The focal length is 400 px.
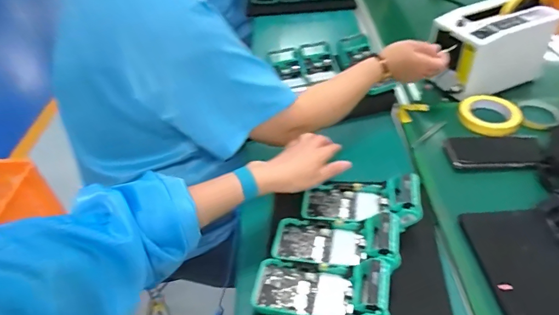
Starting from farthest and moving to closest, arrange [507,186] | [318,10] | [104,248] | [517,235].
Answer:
[318,10] > [507,186] > [517,235] > [104,248]

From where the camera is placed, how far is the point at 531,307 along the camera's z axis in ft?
1.588

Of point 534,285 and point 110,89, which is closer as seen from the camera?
point 534,285

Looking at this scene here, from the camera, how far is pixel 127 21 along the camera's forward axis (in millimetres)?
636

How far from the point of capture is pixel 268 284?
538 mm

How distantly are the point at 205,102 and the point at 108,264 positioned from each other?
0.965 feet

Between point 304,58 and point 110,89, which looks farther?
point 304,58

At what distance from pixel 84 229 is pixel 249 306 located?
23.5 centimetres

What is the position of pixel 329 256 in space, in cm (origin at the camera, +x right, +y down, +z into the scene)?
(7.1, 14.0, 56.7)

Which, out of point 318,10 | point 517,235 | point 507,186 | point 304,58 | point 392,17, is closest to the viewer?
point 517,235

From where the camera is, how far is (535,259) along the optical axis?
20.64 inches

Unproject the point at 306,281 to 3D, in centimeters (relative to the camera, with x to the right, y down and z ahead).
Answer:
(3.7, 16.9, 53.9)

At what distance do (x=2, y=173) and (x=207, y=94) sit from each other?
110.7cm

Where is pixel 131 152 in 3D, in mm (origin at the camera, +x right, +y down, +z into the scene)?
(-257, -8, 689)

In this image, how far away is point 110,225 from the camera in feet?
1.373

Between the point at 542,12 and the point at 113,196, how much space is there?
0.894 meters

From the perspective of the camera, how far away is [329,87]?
67.9 cm

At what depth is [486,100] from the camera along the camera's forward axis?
0.788 meters

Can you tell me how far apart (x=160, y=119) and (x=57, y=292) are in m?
0.325

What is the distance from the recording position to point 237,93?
0.613m

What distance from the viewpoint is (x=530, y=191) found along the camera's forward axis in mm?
631

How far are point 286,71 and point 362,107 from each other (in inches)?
8.03

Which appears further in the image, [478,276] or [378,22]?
[378,22]
